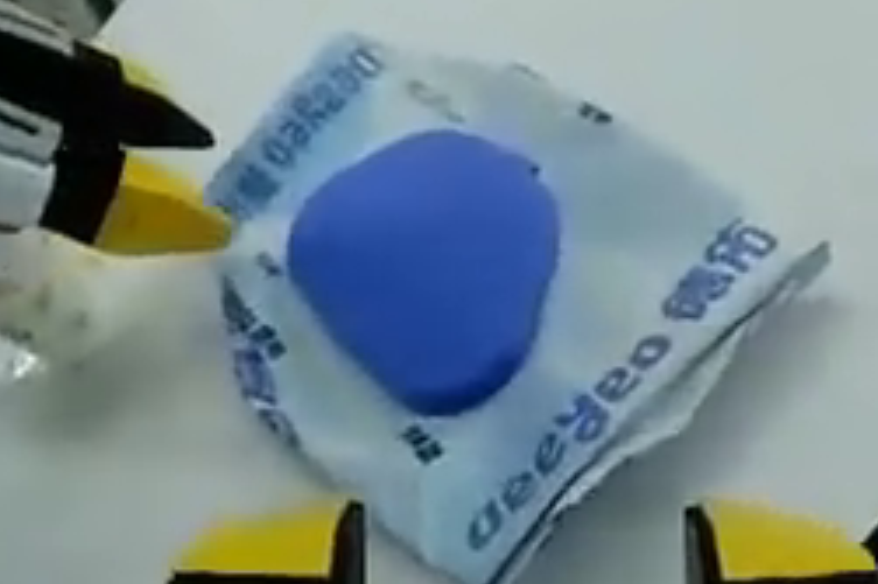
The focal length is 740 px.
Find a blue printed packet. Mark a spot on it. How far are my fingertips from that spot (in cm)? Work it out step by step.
Where the fingertips would meet: pixel (586, 495), depth ≈ 12.8 cm
Blue printed packet: pixel (669, 267), depth ≈ 16.1 cm
Forward = object depth − fingertip depth = 16.1 − 12.8 = 3.3 cm
Right of the fingertips ≈ 2.1 cm
Down from the fingertips ≈ -3.9 cm
Straight-line distance = √(forward² + right² + down²) = √(3.3² + 2.1² + (-3.9)²) = 5.5 cm
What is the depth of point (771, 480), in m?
0.13
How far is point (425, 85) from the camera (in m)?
0.25
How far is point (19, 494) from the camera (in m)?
0.25
